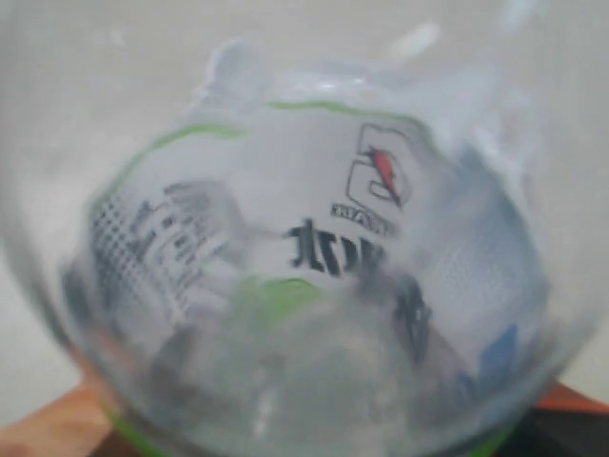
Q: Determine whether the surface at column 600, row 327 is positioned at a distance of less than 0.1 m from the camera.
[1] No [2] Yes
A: [1]
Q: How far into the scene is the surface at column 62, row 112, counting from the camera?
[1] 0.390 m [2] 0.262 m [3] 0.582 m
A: [1]
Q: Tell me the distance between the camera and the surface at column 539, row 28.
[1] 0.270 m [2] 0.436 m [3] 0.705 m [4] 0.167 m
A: [2]
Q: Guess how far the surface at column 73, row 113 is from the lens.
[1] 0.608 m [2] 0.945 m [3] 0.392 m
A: [3]
